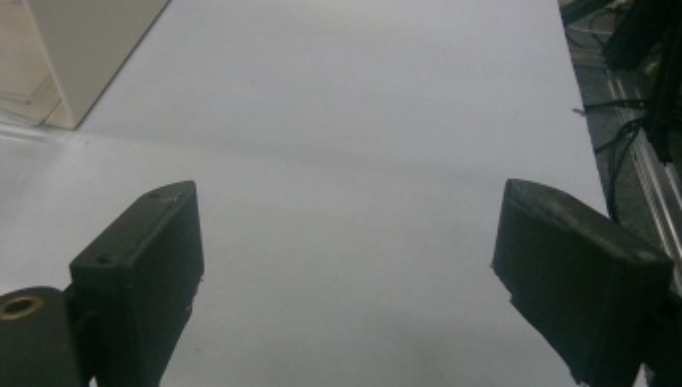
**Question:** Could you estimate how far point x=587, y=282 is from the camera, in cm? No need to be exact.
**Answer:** 8 cm

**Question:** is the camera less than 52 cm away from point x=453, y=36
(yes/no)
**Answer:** Yes

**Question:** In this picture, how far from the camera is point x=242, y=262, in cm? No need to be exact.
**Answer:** 14 cm

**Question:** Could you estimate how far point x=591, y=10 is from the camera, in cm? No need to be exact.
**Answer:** 128 cm

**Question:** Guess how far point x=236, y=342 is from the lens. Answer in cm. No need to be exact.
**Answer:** 12 cm

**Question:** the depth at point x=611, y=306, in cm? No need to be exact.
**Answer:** 7 cm

